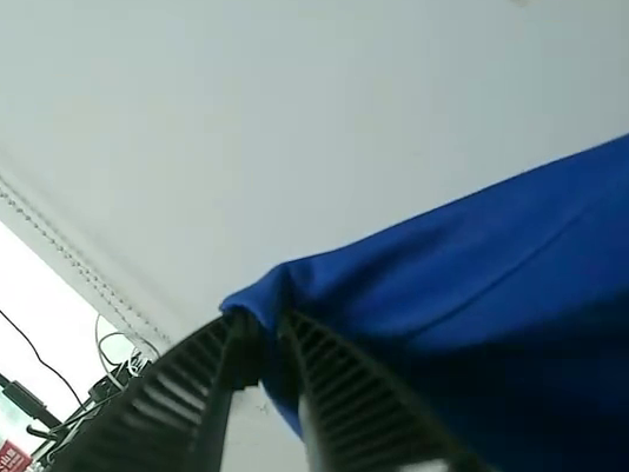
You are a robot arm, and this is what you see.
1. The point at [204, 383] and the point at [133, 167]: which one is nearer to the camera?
point at [204, 383]
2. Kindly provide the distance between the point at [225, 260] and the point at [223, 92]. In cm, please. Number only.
19.5
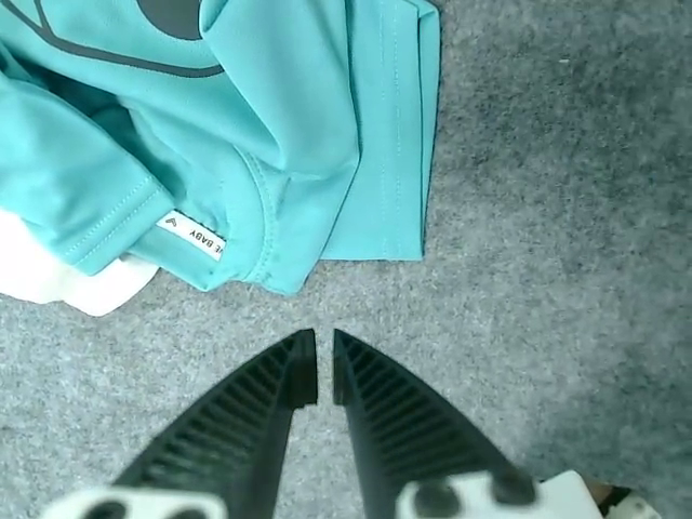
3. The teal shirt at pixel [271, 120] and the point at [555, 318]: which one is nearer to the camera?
teal shirt at pixel [271, 120]
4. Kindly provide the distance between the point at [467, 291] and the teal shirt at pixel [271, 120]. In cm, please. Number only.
11.8
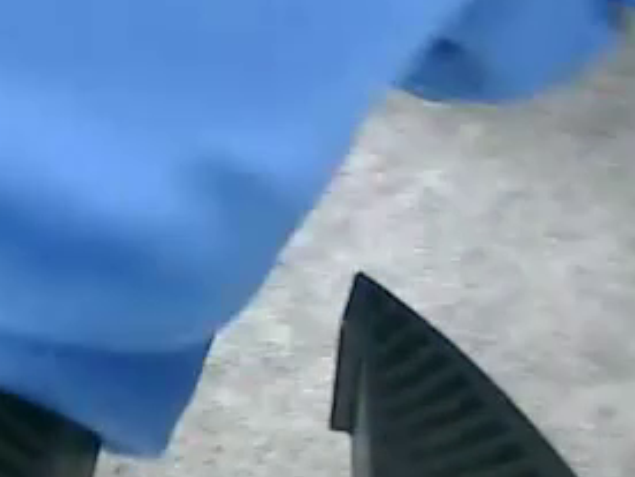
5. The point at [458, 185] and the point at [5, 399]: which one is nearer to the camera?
point at [5, 399]
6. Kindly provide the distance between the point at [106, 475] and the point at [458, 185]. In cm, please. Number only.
11.1
